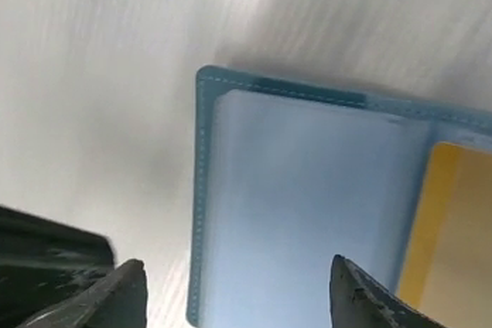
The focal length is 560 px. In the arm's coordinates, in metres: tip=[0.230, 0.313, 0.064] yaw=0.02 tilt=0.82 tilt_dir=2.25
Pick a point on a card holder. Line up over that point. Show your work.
Card holder: at (311, 176)
Going straight down, the gripper lands at: (306, 232)
Gap right in the picture: about 0.001 m
Gap up in the picture: about 0.019 m
Picture right, in the arm's axes = (cos(yaw), sin(yaw)) = (cos(0.02), sin(0.02)) = (1.000, 0.020)
Picture up, in the arm's axes = (-sin(yaw), cos(yaw)) = (-0.020, 1.000)
Move = gap right * picture right + gap up * picture up = 0.001 * (1.000, 0.020) + 0.019 * (-0.020, 1.000) = (0.001, 0.019) m
Goal = tip + move = (0.230, 0.313) + (0.001, 0.019) = (0.231, 0.332) m
Distance to move = sqrt(0.001^2 + 0.019^2) = 0.019 m
Lined up to begin with (within 0.02 m)? 0.019 < 0.02, so yes
